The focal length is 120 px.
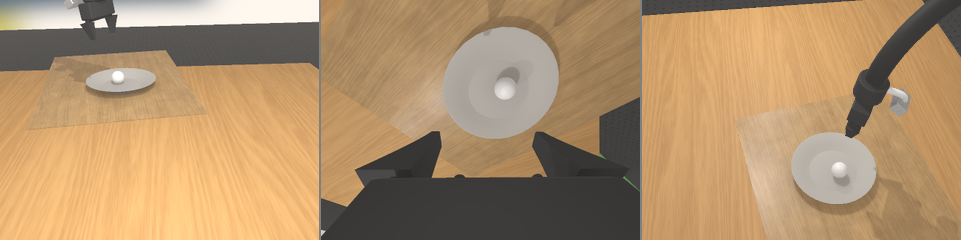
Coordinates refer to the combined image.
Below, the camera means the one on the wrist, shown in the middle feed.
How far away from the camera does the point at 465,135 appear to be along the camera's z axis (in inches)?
12.48

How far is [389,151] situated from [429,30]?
1.051 feet

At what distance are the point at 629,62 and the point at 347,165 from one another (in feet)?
2.381

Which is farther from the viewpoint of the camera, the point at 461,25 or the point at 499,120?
the point at 499,120

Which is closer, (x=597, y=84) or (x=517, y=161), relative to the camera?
(x=597, y=84)

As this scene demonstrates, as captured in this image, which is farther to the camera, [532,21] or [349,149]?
[349,149]

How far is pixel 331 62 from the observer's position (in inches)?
8.32

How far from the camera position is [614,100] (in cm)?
27.8

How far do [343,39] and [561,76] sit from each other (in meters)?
0.377

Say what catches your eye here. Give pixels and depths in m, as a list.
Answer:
- plate (492, 65): 0.221 m
- ball (505, 88): 0.206 m

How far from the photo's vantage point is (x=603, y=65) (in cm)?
23.3

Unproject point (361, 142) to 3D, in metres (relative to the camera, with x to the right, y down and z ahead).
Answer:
(-0.304, 0.057, 0.317)

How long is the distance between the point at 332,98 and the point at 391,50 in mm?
172

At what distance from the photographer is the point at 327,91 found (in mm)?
240

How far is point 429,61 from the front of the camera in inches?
8.53

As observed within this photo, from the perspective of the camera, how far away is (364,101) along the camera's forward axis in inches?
9.98

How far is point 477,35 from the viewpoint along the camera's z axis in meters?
0.178

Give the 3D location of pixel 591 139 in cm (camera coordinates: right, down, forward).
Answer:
(31.0, 5.3, 34.6)
